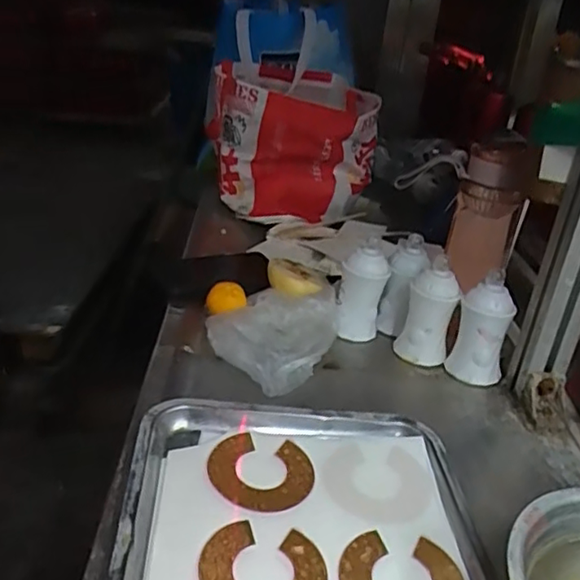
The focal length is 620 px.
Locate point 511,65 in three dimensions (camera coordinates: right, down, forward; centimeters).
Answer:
(54.1, -54.9, 151.1)

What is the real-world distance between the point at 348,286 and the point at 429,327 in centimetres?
10.2

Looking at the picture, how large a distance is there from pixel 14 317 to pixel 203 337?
3.115 ft

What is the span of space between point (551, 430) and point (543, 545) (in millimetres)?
190

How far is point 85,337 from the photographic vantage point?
1.395 metres

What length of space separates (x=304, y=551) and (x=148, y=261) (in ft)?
2.844

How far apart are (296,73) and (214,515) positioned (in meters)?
0.775

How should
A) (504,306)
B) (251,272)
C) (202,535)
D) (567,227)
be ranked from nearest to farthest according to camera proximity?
1. (202,535)
2. (567,227)
3. (504,306)
4. (251,272)

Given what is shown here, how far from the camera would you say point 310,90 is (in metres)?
1.039

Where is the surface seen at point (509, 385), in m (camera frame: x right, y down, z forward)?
(0.232, 0.101, 0.655)

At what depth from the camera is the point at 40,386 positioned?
58.67 inches

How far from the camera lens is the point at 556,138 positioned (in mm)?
576

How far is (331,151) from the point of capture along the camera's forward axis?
0.948m

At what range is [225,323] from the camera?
0.658 m

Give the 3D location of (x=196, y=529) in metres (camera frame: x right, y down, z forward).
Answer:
(-0.065, 0.168, 0.433)

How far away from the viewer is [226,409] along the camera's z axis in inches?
21.20

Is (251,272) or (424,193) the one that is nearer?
(251,272)

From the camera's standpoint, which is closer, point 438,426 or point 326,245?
point 438,426

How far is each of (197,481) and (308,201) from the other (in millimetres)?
616

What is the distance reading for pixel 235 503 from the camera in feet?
1.514

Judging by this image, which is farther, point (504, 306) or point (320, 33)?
point (320, 33)

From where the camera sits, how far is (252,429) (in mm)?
532

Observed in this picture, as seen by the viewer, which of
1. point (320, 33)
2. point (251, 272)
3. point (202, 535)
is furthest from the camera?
point (320, 33)
